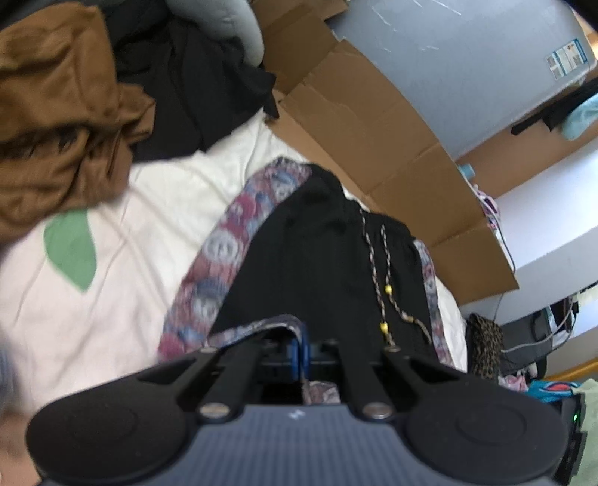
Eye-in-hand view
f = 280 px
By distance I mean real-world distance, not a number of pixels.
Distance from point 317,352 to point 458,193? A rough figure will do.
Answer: 584 mm
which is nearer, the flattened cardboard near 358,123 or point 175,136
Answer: point 175,136
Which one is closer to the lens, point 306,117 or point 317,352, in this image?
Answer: point 317,352
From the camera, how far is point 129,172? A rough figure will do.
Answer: 211 mm
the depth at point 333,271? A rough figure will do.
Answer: 332 mm
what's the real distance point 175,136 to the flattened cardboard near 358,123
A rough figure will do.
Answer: 410 mm
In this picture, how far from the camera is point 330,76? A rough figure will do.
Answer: 474 mm
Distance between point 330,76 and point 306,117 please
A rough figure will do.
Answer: 108 mm
